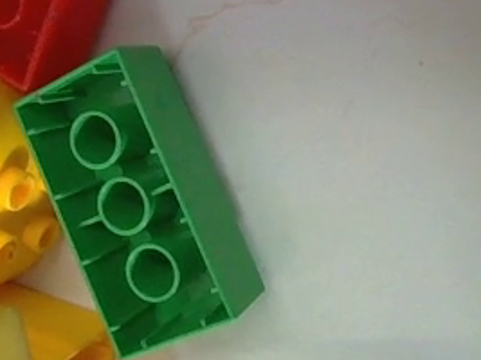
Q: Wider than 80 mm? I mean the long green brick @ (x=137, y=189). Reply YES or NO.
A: NO
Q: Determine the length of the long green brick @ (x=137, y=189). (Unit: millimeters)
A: 63 mm
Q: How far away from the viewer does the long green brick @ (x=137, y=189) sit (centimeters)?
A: 15 cm
